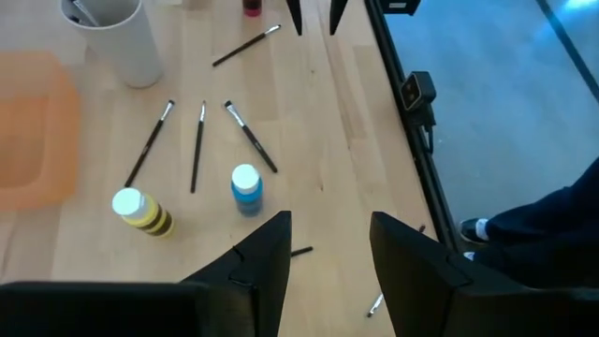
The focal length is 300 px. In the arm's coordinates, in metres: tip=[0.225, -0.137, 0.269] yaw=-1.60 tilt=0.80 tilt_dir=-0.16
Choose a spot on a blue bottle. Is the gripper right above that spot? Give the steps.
Blue bottle: pixel (246, 181)
Where the gripper would land: (281, 287)
Offset right in the image ≈ -0.044 m
Offset up in the image ≈ 0.092 m
Image right, in the arm's axes = (cos(yaw), sin(yaw)) = (cos(-1.60), sin(-1.60)) = (-0.029, -1.000)
Image up, in the arm's axes = (-sin(yaw), cos(yaw)) = (1.000, -0.029)
Move = offset right × image right + offset up × image up = -0.044 × (-0.029, -1.000) + 0.092 × (1.000, -0.029) = (0.093, 0.041) m
New position = tip + move = (0.225, -0.137) + (0.093, 0.041) = (0.318, -0.096) m
Distance to move = √(0.093² + 0.041²) = 0.102 m
Lined up (within 0.02 m)? 0.102 ≥ 0.02, so no
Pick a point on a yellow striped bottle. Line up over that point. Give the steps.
Yellow striped bottle: pixel (136, 206)
Where the gripper would land: (281, 287)
Offset right in the image ≈ -0.144 m
Offset up in the image ≈ 0.062 m
Image right, in the arm's axes = (cos(yaw), sin(yaw)) = (cos(-1.60), sin(-1.60)) = (-0.029, -1.000)
Image up, in the arm's axes = (-sin(yaw), cos(yaw)) = (1.000, -0.029)
Move = offset right × image right + offset up × image up = -0.144 × (-0.029, -1.000) + 0.062 × (1.000, -0.029) = (0.066, 0.142) m
New position = tip + move = (0.225, -0.137) + (0.066, 0.142) = (0.291, 0.005) m
Distance to move = √(0.066² + 0.142²) = 0.157 m
Lined up to begin with (within 0.02 m)? 0.157 ≥ 0.02, so no
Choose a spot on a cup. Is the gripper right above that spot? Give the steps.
Cup: pixel (119, 38)
Where the gripper would land: (281, 287)
Offset right in the image ≈ -0.204 m
Offset up in the image ≈ 0.258 m
Image right, in the arm's axes = (cos(yaw), sin(yaw)) = (cos(-1.60), sin(-1.60)) = (-0.029, -1.000)
Image up, in the arm's axes = (-sin(yaw), cos(yaw)) = (1.000, -0.029)
Move = offset right × image right + offset up × image up = -0.204 × (-0.029, -1.000) + 0.258 × (1.000, -0.029) = (0.264, 0.197) m
New position = tip + move = (0.225, -0.137) + (0.264, 0.197) = (0.489, 0.060) m
Distance to move = √(0.264² + 0.197²) = 0.329 m
Lined up (within 0.02 m)? 0.329 ≥ 0.02, so no
